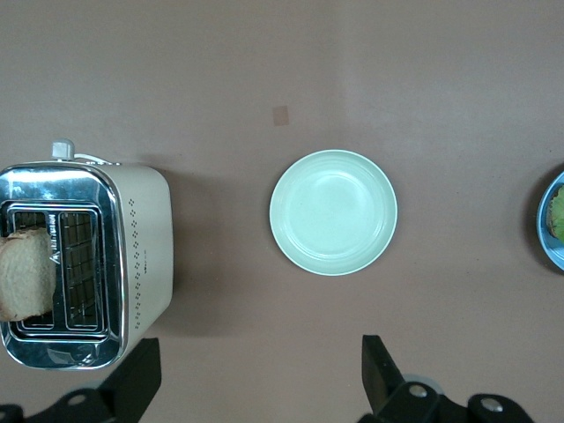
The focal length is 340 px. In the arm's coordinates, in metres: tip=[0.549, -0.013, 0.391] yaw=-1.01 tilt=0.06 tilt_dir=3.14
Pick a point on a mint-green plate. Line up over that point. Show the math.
Mint-green plate: at (333, 204)
Going straight down, the gripper lands at: (286, 220)
Gap right in the image ≈ 0.075 m
Gap up in the image ≈ 0.022 m
Image right, in the arm's axes = (cos(yaw), sin(yaw)) = (cos(-1.01), sin(-1.01)) = (0.532, -0.847)
Image up, in the arm's axes = (-sin(yaw), cos(yaw)) = (0.847, 0.532)
Move = gap right · image right + gap up · image up = 0.075 · (0.532, -0.847) + 0.022 · (0.847, 0.532) = (0.059, -0.052) m
Goal = tip + move = (0.549, -0.013) + (0.059, -0.052) = (0.608, -0.065) m
Distance to move = √(0.059² + (-0.052)²) = 0.079 m
Lined up before moving (within 0.02 m)? 0.079 ≥ 0.02, so no
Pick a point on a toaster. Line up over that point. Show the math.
Toaster: at (102, 211)
Going straight down, the gripper lands at: (286, 220)
Gap right in the image ≈ -0.200 m
Gap up in the image ≈ 0.041 m
Image right, in the arm's axes = (cos(yaw), sin(yaw)) = (cos(-1.01), sin(-1.01)) = (0.532, -0.847)
Image up, in the arm's axes = (-sin(yaw), cos(yaw)) = (0.847, 0.532)
Move = gap right · image right + gap up · image up = -0.200 · (0.532, -0.847) + 0.041 · (0.847, 0.532) = (-0.072, 0.191) m
Goal = tip + move = (0.549, -0.013) + (-0.072, 0.191) = (0.477, 0.178) m
Distance to move = √((-0.072)² + 0.191²) = 0.204 m
Lined up before moving (within 0.02 m)? 0.204 ≥ 0.02, so no
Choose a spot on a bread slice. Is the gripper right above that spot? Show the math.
Bread slice: at (26, 264)
Going straight down, the gripper lands at: (286, 220)
Gap right in the image ≈ -0.285 m
Gap up in the image ≈ -0.017 m
Image right, in the arm's axes = (cos(yaw), sin(yaw)) = (cos(-1.01), sin(-1.01)) = (0.532, -0.847)
Image up, in the arm's axes = (-sin(yaw), cos(yaw)) = (0.847, 0.532)
Move = gap right · image right + gap up · image up = -0.285 · (0.532, -0.847) + (-0.017) · (0.847, 0.532) = (-0.166, 0.232) m
Goal = tip + move = (0.549, -0.013) + (-0.166, 0.232) = (0.383, 0.219) m
Distance to move = √((-0.166)² + 0.232²) = 0.285 m
Lined up (within 0.02 m)? 0.285 ≥ 0.02, so no
